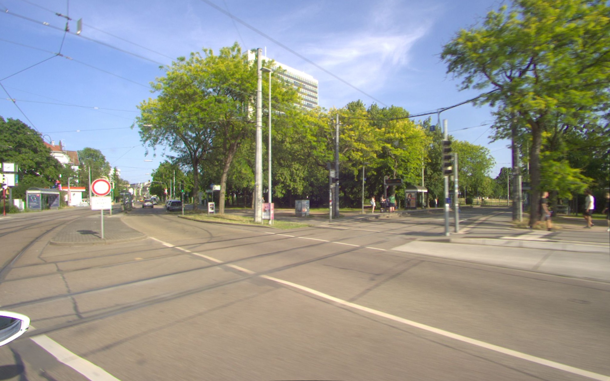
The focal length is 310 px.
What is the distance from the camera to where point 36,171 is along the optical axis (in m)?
50.4

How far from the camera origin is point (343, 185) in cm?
4769

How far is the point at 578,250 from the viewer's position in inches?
333

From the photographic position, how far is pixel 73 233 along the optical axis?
13.1 m

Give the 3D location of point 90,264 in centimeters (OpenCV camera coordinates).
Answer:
(-511, 155, 740)

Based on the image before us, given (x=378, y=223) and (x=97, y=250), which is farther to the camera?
(x=378, y=223)

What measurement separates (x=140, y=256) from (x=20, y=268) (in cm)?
241

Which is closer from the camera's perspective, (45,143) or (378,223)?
(378,223)

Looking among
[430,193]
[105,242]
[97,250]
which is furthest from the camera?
[430,193]

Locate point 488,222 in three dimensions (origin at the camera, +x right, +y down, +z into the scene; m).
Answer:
(10.82, 1.50, 18.42)

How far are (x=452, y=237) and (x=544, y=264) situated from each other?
485 centimetres

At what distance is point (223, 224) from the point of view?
772 inches

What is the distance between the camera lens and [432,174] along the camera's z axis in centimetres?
4584

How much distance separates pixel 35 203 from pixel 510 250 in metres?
49.9

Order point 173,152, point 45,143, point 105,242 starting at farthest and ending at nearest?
1. point 45,143
2. point 173,152
3. point 105,242

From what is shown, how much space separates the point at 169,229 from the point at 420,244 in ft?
41.8

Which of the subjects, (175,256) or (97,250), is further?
(97,250)

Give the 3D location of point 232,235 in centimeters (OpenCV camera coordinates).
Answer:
(-319, 166, 1371)

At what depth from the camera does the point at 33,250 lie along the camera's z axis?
9.63 meters

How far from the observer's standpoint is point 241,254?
8.68 m

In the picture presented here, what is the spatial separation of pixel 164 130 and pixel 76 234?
990 inches

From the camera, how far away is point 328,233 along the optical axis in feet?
47.2

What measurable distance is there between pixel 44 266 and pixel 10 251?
374 cm
